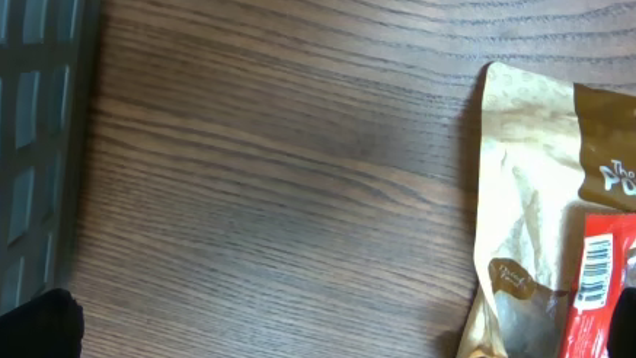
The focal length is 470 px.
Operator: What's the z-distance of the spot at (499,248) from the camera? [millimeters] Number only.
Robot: 226
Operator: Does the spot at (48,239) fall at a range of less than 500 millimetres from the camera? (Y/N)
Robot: Y
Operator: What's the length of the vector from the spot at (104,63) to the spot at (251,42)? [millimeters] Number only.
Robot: 76
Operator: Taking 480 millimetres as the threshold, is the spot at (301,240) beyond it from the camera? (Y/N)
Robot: N
